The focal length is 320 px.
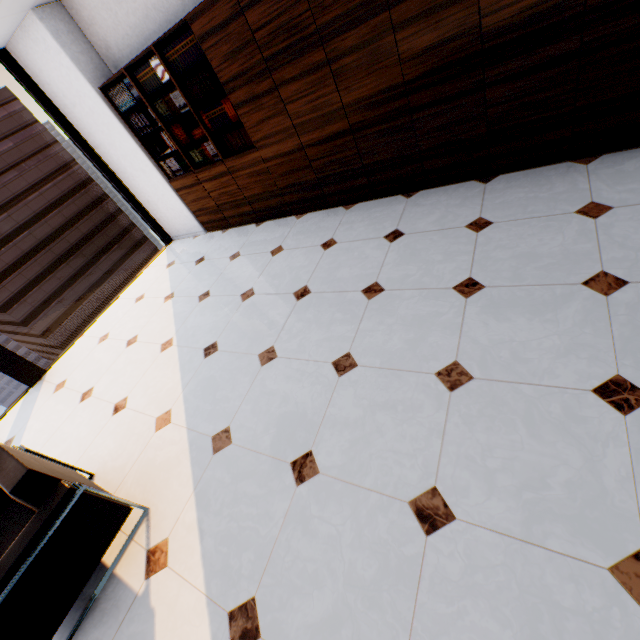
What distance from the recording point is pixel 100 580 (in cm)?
202

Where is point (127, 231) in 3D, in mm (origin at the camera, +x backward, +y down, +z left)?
(-58719, -16239, 35323)

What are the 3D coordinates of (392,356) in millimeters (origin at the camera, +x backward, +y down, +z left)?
(-2211, 252, -501)

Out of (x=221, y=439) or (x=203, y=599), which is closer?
(x=203, y=599)

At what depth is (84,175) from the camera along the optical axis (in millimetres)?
52906

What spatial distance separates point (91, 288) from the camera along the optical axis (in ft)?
177

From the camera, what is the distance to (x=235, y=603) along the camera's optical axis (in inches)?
63.9

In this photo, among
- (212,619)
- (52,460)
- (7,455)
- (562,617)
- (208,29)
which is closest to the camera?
(562,617)

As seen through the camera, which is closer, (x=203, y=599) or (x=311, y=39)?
(x=203, y=599)

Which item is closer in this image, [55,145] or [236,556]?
[236,556]

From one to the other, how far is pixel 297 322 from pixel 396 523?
5.70ft

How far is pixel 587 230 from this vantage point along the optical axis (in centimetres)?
222

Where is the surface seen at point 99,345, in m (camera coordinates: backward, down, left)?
(-4.30, 0.34, 2.96)

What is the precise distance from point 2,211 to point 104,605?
63.2 metres

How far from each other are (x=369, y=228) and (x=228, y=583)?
3098 millimetres

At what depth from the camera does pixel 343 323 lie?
2.63 meters

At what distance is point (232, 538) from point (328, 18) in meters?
3.85

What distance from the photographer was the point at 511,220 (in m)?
2.60

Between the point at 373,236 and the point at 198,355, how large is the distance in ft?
7.01

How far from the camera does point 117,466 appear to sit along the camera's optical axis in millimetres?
2629

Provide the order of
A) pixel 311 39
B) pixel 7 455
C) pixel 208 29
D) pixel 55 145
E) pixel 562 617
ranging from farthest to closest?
pixel 55 145
pixel 208 29
pixel 311 39
pixel 7 455
pixel 562 617

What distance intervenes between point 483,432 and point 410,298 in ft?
3.72

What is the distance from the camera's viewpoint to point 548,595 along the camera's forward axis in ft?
3.96
